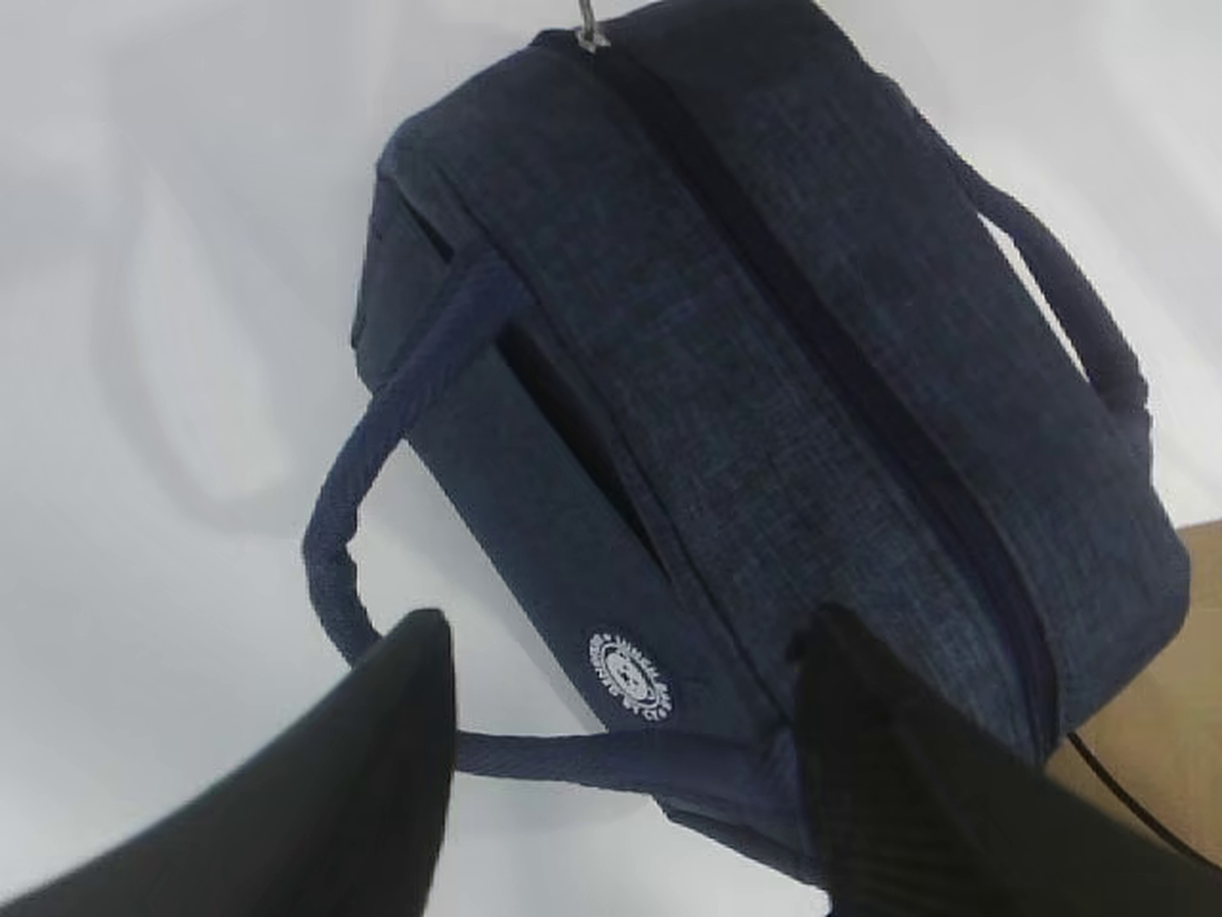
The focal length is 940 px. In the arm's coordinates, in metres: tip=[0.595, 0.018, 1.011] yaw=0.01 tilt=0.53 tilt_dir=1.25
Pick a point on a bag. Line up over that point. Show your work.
Bag: pixel (697, 325)
Spot straight below the gripper: (498, 591)
Error right in the image: about 0.026 m
Error up in the image: about 0.061 m
Image right, in the arm's axes = (cos(yaw), sin(yaw)) = (cos(0.01), sin(0.01)) = (1.000, 0.010)
Image up, in the arm's axes = (-sin(yaw), cos(yaw)) = (-0.010, 1.000)
Move = error right * image right + error up * image up = 0.026 * (1.000, 0.010) + 0.061 * (-0.010, 1.000) = (0.025, 0.061) m
New position = tip + move = (0.595, 0.018) + (0.025, 0.061) = (0.620, 0.079) m
Distance to move = sqrt(0.025^2 + 0.061^2) = 0.066 m
Lined up before moving (within 0.02 m)? 0.066 >= 0.02, so no
